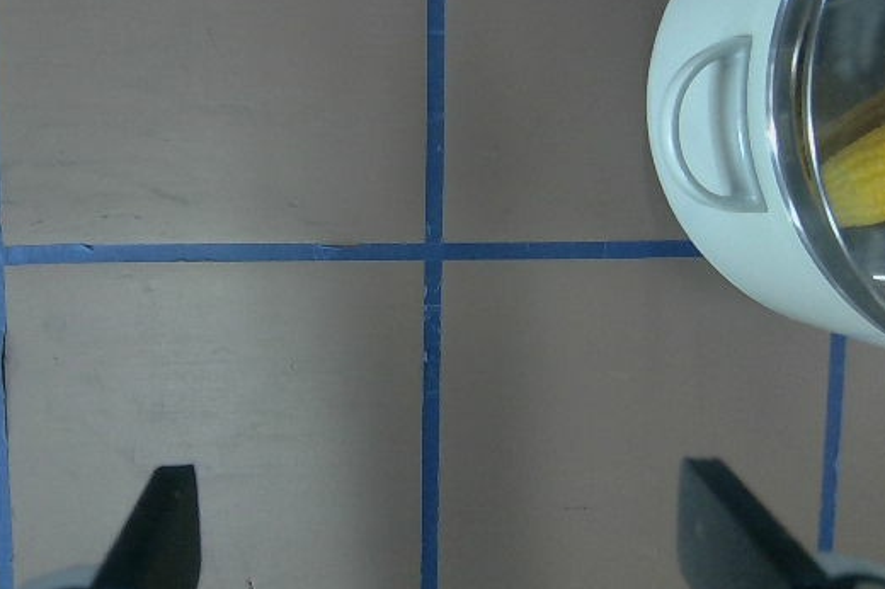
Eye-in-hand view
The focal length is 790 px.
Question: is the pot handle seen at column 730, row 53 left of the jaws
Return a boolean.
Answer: False

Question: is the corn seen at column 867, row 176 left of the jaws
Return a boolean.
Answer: False

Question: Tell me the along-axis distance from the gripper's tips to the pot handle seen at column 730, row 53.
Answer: 17.3 cm

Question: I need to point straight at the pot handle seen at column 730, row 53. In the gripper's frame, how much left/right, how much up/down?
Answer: Right: 13.5 cm and up: 9.9 cm

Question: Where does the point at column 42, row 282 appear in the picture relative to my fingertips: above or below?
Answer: Above

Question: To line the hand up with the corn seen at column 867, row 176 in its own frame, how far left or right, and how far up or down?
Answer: Right: 21.7 cm and up: 4.5 cm

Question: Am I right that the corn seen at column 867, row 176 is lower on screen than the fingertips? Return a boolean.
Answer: False

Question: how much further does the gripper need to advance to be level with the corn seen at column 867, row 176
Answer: 20.8 cm

